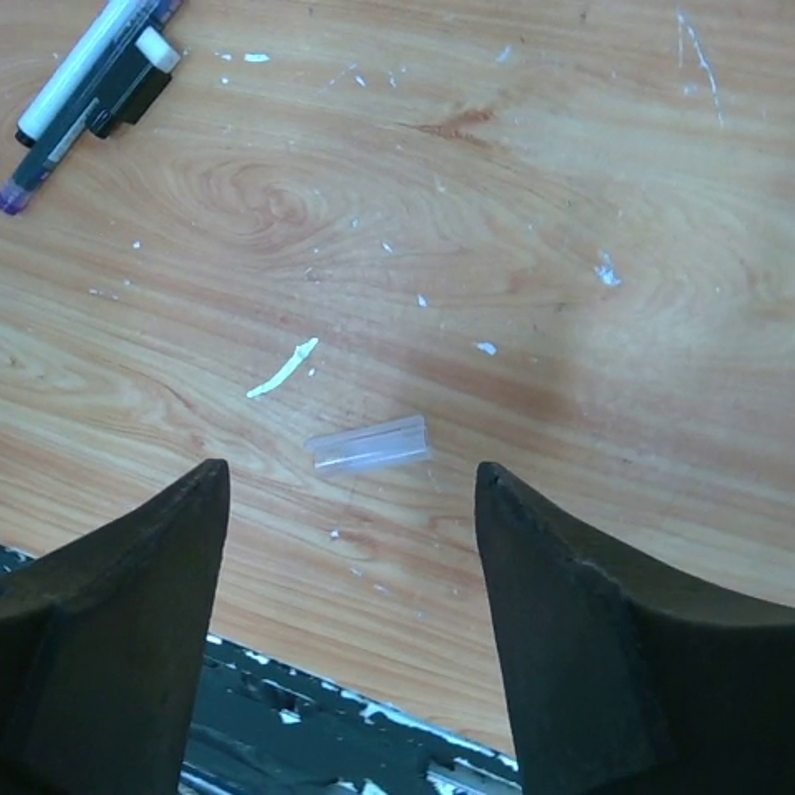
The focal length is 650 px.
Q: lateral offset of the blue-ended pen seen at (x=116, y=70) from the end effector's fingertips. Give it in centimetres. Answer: Left 7.7 cm
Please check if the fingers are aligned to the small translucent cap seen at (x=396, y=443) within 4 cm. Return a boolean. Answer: False
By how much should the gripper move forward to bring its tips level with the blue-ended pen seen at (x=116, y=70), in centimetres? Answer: 14.7 cm
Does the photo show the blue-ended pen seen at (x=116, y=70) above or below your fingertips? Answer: Above
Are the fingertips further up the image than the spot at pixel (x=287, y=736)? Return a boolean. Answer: True
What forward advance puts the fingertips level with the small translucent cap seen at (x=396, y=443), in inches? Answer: 1.8 in
